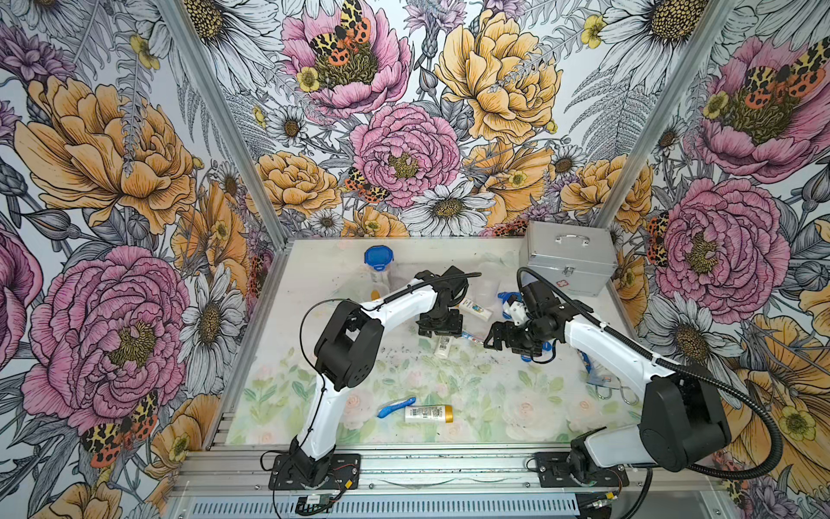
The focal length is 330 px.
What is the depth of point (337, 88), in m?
0.864
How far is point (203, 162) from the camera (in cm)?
84.5
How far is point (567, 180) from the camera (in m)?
1.088
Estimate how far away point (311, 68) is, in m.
0.831
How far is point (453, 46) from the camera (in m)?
0.801
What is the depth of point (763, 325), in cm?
65.6
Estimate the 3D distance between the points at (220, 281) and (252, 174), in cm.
35.2
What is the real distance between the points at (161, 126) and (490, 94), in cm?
78.0
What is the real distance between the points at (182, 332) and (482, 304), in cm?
79.5
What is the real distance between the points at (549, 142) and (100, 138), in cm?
103.2
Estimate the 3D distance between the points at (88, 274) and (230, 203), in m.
0.454
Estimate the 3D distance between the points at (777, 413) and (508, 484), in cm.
54.3
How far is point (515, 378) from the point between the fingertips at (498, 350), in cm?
11.2
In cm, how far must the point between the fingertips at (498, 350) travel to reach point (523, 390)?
13.3
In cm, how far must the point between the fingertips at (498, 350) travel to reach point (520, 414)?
16.7
